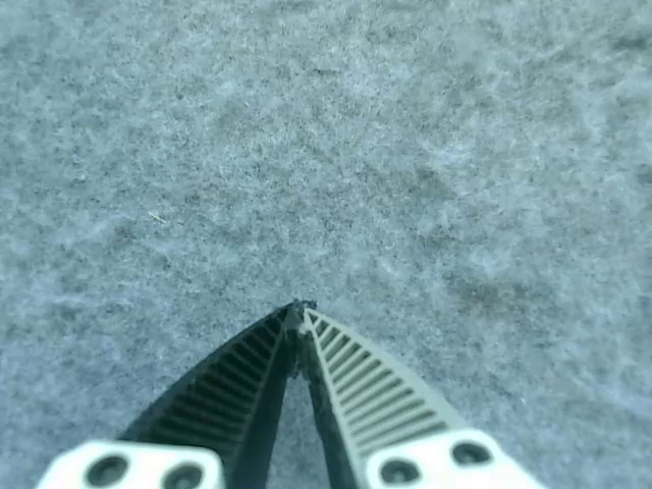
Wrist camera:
Q: Depth reading at the point at (363, 246)? Answer in a sentence.
A: The distance between the camera and the point at (363, 246) comes out to 0.142m.
Q: how far between the point at (34, 422) and the point at (395, 371)
Answer in a sentence.
A: From the point at (34, 422) to the point at (395, 371) it is 0.112m.
Q: The point at (248, 141) — depth? Answer in a sentence.
A: In camera coordinates, the point at (248, 141) has a depth of 0.147m.
Q: Next, the distance between the point at (363, 246) and the point at (296, 185). Answer in a sentence.
A: Going straight from the point at (363, 246) to the point at (296, 185) covers 0.028m.
